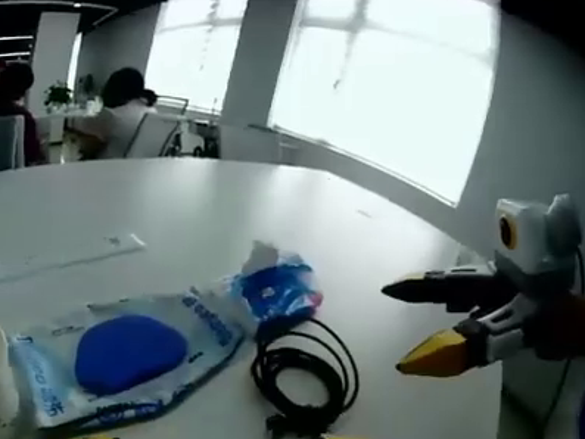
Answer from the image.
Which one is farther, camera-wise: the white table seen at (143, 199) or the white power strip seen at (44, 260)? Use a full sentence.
Out of the white table seen at (143, 199) and the white power strip seen at (44, 260), the one further from the camera is the white table.

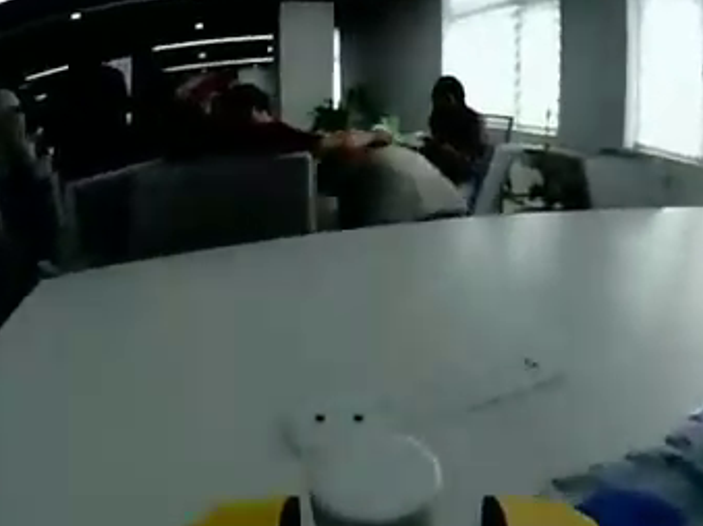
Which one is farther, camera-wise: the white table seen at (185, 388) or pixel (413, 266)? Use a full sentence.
Out of the white table seen at (185, 388) and pixel (413, 266), the one further from the camera is pixel (413, 266).

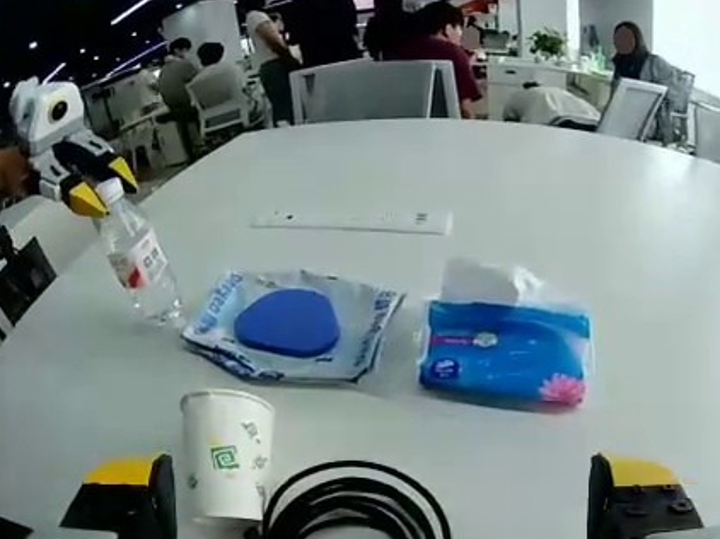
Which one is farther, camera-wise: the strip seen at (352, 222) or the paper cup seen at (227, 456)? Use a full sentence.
Out of the strip seen at (352, 222) and the paper cup seen at (227, 456), the one further from the camera is the strip.

